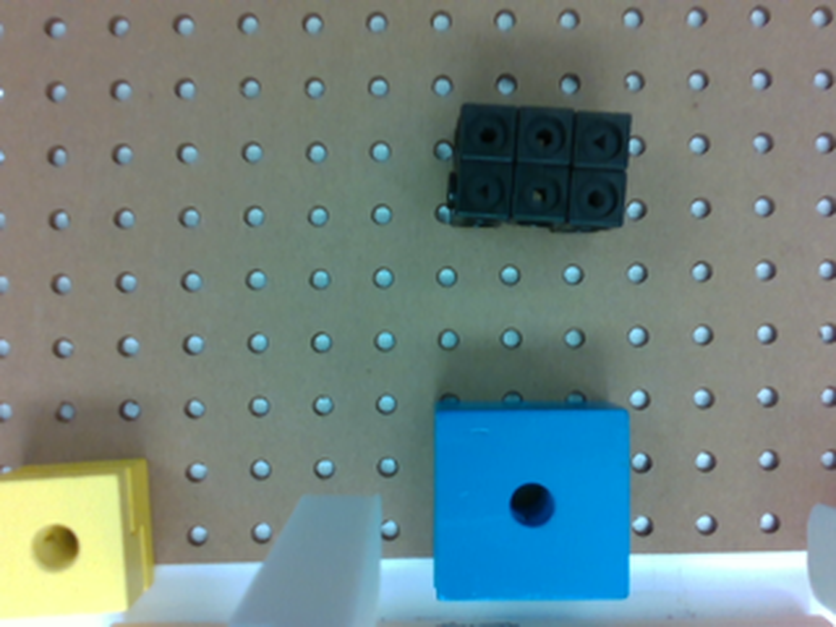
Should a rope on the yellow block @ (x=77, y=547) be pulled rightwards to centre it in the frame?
Yes.
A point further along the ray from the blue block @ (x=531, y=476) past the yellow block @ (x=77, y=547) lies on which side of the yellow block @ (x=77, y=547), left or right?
Left.
